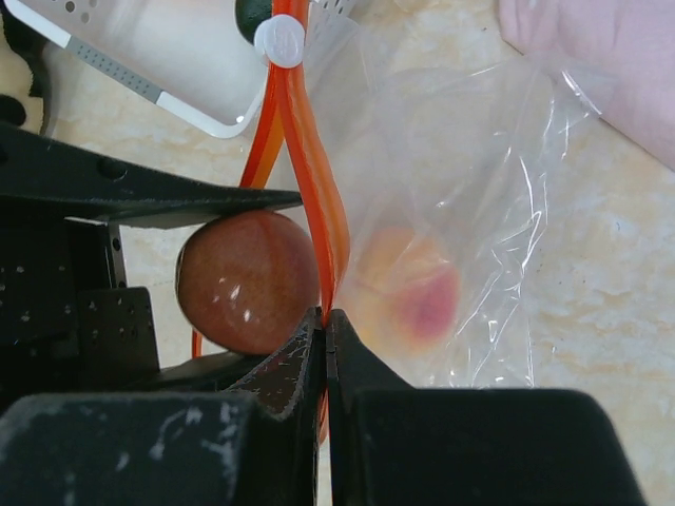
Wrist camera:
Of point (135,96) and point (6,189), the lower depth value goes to point (6,189).
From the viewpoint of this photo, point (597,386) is 32.5 cm away.
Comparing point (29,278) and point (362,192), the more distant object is point (362,192).
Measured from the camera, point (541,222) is 32.7 cm away.
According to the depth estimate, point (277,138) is 15.9 cm from the camera.
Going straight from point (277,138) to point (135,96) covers 28.0 cm.
